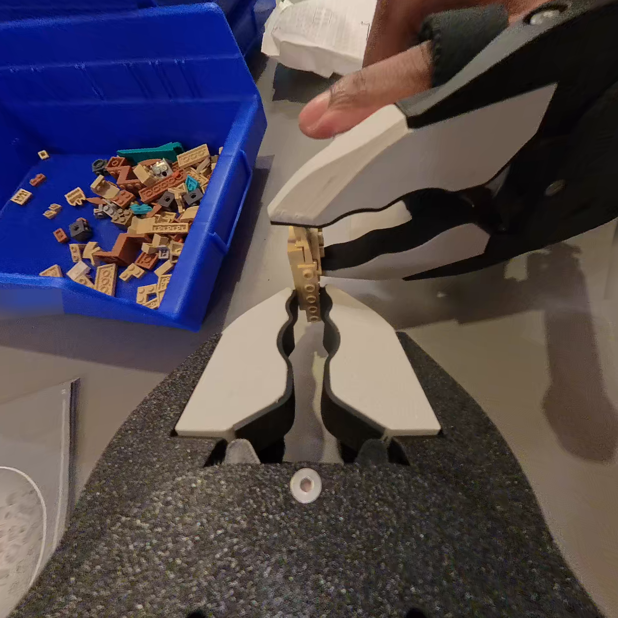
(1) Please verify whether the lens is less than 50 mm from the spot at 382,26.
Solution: No
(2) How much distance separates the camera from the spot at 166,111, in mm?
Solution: It's about 238 mm away.
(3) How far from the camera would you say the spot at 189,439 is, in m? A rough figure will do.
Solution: Its depth is about 0.06 m.
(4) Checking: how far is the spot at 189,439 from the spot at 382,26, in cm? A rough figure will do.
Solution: My estimate is 16 cm.
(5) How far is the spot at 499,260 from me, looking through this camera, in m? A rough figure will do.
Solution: 0.13 m from the camera.
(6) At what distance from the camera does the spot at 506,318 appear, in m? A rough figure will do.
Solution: The camera is 0.17 m from the spot at 506,318.
